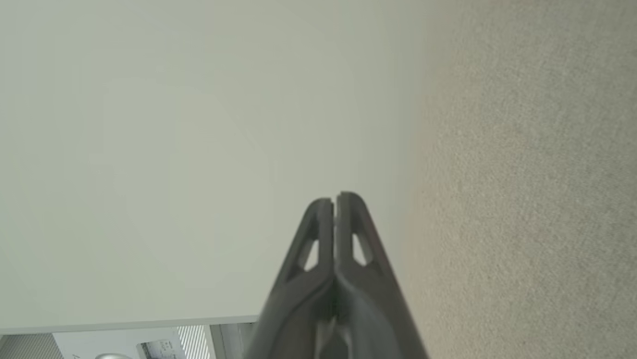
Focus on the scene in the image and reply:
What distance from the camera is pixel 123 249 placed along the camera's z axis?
1.006m

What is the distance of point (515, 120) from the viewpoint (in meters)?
0.255

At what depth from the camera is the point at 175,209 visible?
961mm

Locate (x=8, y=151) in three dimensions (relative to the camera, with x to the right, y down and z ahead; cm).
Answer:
(-58.8, -5.3, 87.2)

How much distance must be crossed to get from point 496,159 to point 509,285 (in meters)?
0.077

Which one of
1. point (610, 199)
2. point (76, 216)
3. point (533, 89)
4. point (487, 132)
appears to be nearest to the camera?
point (610, 199)

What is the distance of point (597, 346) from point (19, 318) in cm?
126.7

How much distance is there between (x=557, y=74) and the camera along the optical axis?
21.5cm

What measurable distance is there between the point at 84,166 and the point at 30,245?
10.00 inches

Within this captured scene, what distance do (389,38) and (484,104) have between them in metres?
0.539

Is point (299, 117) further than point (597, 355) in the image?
Yes

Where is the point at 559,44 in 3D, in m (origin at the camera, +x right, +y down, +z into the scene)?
(0.115, -0.064, 0.211)

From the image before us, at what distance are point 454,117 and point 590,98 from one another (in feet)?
0.529

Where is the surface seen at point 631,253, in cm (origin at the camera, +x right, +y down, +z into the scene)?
(12.6, 3.0, 17.8)

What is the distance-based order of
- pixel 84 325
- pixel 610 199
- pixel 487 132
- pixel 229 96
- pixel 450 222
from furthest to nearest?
1. pixel 84 325
2. pixel 229 96
3. pixel 450 222
4. pixel 487 132
5. pixel 610 199

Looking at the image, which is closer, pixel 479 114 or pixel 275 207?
pixel 479 114

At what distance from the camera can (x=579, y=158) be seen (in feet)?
0.665

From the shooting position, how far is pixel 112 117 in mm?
847

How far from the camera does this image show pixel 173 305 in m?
1.104

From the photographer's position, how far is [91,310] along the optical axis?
1.102 meters

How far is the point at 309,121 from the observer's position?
868mm

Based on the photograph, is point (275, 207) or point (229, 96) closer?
point (229, 96)

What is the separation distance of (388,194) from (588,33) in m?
0.777
